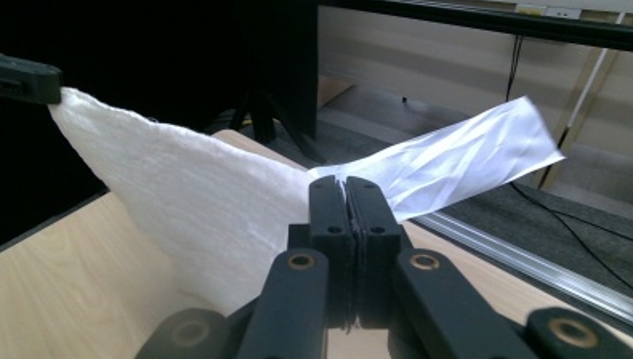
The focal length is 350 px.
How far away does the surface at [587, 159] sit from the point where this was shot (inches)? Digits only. 58.2
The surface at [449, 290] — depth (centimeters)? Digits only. 6.3
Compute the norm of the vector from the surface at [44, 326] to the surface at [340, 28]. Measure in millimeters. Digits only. 1572
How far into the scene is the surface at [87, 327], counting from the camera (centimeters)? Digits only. 39.5
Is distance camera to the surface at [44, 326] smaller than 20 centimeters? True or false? false
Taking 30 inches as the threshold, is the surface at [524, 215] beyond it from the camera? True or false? true
